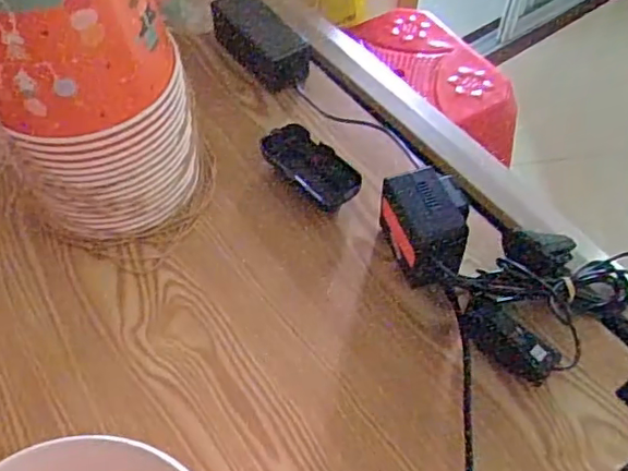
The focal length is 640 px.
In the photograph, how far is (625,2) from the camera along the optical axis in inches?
95.46

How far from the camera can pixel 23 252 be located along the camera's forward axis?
0.579 metres

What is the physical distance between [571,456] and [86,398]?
1.216ft

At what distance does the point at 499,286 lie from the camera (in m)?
0.529

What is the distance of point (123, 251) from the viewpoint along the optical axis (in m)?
0.584

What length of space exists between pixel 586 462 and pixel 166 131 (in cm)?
42.1

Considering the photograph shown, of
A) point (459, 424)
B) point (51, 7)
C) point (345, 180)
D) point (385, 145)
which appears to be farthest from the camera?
point (385, 145)

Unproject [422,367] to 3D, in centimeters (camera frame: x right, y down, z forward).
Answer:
(8.7, 10.7, 51.8)

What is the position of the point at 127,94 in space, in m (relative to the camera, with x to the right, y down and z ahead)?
(-0.143, -0.108, 0.494)

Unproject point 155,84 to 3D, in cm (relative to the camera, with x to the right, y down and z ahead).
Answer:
(-12.8, -12.2, 51.8)

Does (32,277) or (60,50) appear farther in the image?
(32,277)

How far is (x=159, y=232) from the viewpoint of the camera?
596 millimetres

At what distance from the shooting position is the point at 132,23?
474 millimetres

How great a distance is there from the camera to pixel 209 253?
58.5 centimetres

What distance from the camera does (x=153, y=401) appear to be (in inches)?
19.81

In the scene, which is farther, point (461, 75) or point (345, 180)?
point (461, 75)

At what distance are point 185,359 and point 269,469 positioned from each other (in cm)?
11.3

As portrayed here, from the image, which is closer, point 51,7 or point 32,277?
point 51,7

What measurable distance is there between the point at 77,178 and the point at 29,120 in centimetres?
6.3

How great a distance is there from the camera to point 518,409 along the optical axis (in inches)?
19.41

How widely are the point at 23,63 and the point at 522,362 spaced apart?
0.427 meters

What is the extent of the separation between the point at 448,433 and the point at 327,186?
0.252 metres

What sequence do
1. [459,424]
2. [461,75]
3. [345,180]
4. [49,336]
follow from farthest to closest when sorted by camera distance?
[461,75] > [345,180] > [49,336] > [459,424]
